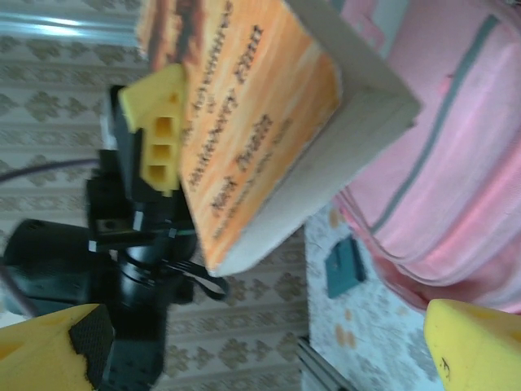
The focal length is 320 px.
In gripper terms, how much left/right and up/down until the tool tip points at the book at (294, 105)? Right: 0.8 cm, up: 5.7 cm
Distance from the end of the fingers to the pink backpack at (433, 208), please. Around 21.3 cm
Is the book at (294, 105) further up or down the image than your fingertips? Up
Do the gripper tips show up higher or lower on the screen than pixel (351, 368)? Higher
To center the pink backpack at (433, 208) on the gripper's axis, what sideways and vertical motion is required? Right: 13.8 cm, down: 4.6 cm
